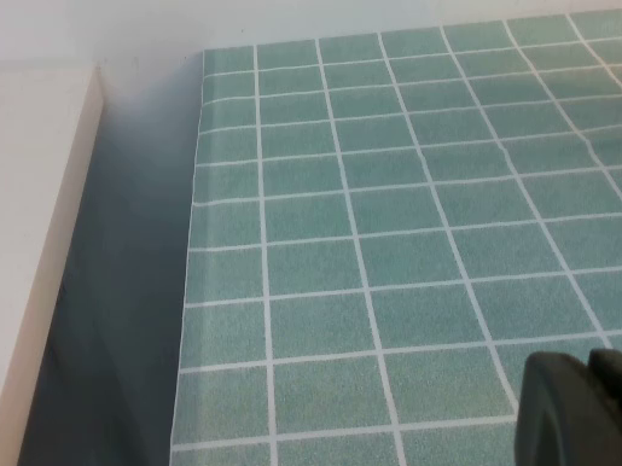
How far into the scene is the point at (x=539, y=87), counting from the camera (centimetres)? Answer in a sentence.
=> From where the picture was taken, the point at (x=539, y=87) is about 55.2 cm away.
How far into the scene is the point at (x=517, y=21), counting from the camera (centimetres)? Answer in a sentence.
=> From where the picture was taken, the point at (x=517, y=21) is about 64.7 cm away.
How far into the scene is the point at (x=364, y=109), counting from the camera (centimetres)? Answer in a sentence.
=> From where the picture was taken, the point at (x=364, y=109) is about 54.1 cm away.
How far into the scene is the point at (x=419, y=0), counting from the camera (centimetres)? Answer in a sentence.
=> From where the picture was taken, the point at (x=419, y=0) is about 62.9 cm away.
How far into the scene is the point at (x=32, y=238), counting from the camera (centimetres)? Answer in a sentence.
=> From where the picture was taken, the point at (x=32, y=238) is about 44.3 cm away.
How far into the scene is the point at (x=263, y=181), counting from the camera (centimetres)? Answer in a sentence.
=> From where the picture was taken, the point at (x=263, y=181) is about 47.1 cm away.
